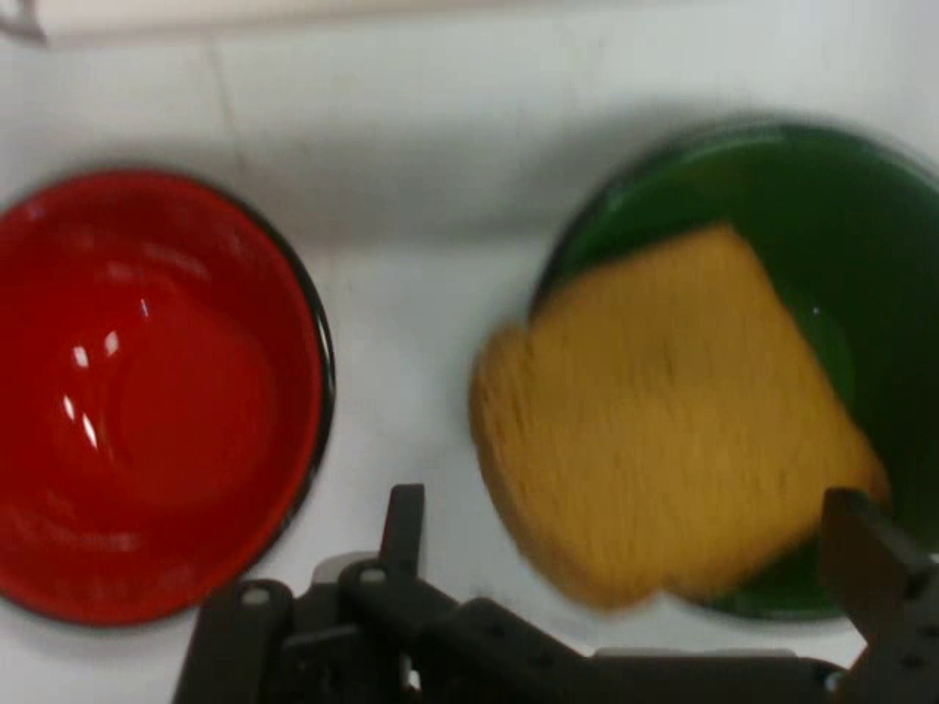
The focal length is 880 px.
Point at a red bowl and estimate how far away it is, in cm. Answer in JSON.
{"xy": [167, 355], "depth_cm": 36.4}
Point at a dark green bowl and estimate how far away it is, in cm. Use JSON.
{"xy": [837, 211], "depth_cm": 30.3}
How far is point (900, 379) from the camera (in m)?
0.309
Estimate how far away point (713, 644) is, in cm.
33.0
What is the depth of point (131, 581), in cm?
32.3
